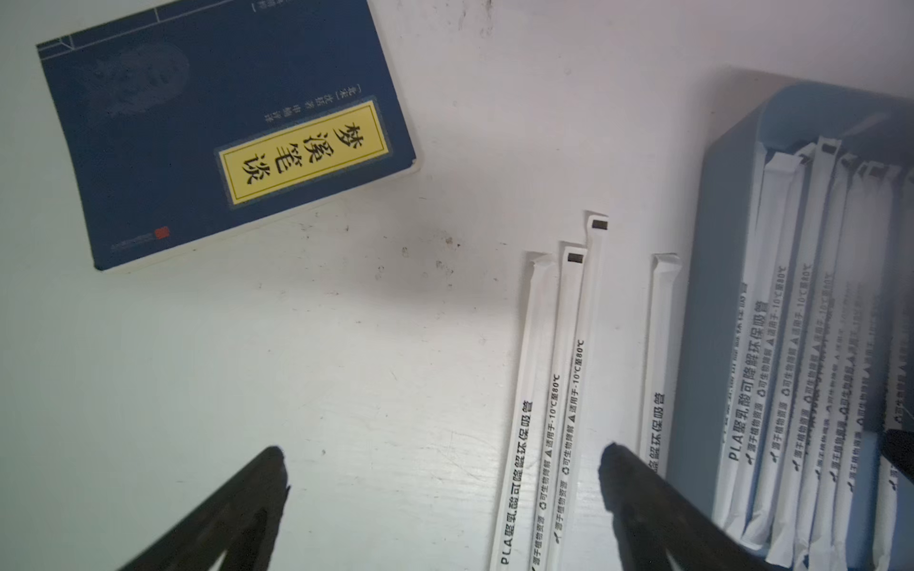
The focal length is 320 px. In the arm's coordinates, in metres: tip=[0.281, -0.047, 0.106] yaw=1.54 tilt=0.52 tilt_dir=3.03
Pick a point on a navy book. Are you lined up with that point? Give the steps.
Navy book: pixel (222, 133)
Going straight down, the gripper lands at: (445, 379)
Gap right in the picture ≈ -0.126 m
Gap up in the picture ≈ 0.134 m
Picture right, in the arm's axes = (cos(yaw), sin(yaw)) = (cos(1.54), sin(1.54)) = (0.031, 1.000)
Picture up, in the arm's axes = (-sin(yaw), cos(yaw)) = (-1.000, 0.031)
Move = gap right × picture right + gap up × picture up = -0.126 × (0.031, 1.000) + 0.134 × (-1.000, 0.031) = (-0.138, -0.122) m
Goal = tip + move = (0.281, -0.047) + (-0.138, -0.122) = (0.143, -0.169) m
Length of the move = √((-0.138)² + (-0.122)²) = 0.184 m
Lined up (within 0.02 m)? 0.184 ≥ 0.02, so no
